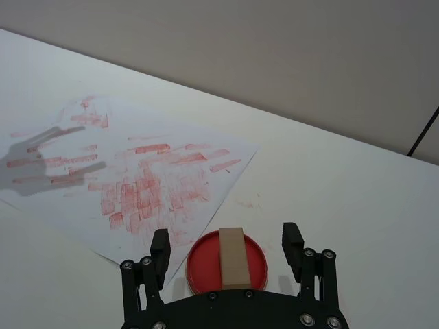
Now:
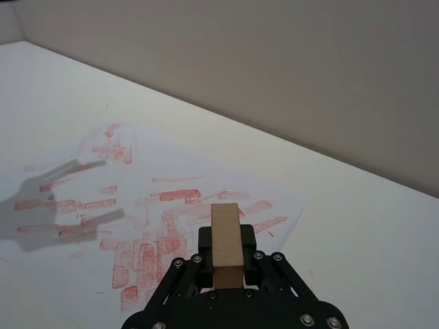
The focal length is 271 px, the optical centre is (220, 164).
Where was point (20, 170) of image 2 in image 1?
[6, 137]
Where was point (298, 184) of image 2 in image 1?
[251, 136]
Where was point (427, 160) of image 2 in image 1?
[352, 111]
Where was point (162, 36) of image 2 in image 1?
[127, 16]
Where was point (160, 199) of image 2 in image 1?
[136, 152]
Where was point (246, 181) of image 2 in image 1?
[208, 136]
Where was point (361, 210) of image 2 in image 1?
[301, 152]
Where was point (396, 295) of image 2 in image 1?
[322, 205]
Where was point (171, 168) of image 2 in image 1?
[143, 129]
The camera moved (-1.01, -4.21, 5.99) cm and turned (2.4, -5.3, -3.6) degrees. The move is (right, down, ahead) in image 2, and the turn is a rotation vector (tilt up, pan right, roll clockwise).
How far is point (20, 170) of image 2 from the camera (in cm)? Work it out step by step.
Same point in image 1: (6, 137)
Lens distortion: small
Without the rotation = (6, 137) rotated by (-2.4, 5.3, 3.6) degrees = (46, 138)
Shift in y = 138 - 170 = -32 px
Pixels from centre = 138 - 164 = -26 px
Depth = (focal length × move down - pixels from centre × move ahead) / shift = (271 × (-4.21) - (-26) × 5.99) / (-32) = (-1140.91 - (-155.74)) / (-32) = -985.17 / (-32) = 30.8 cm
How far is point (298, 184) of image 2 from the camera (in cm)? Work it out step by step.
Same point in image 1: (251, 136)
Lens distortion: small
Without the rotation = (251, 136) rotated by (-2.4, 5.3, 3.6) degrees = (278, 150)
Shift in y = 150 - 184 = -34 px
Pixels from centre = 150 - 164 = -14 px
Depth = (focal length × move down - pixels from centre × move ahead) / shift = (271 × (-4.21) - (-14) × 5.99) / (-34) = (-1140.91 - (-83.86)) / (-34) = -1057.05 / (-34) = 31.1 cm
